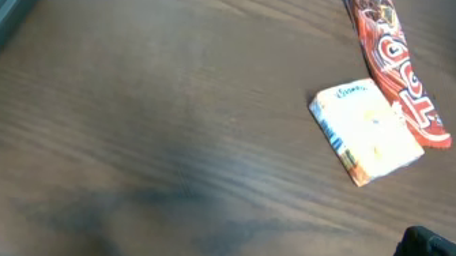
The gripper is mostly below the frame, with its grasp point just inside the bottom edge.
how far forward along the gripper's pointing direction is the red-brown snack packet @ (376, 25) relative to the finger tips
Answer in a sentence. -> Ignoring sideways offset, the red-brown snack packet @ (376, 25) is ahead of the fingertips along the approach axis by 31.9 cm.
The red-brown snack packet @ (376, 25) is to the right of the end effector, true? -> Yes
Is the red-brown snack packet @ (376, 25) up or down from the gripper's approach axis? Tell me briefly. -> Move the gripper down.
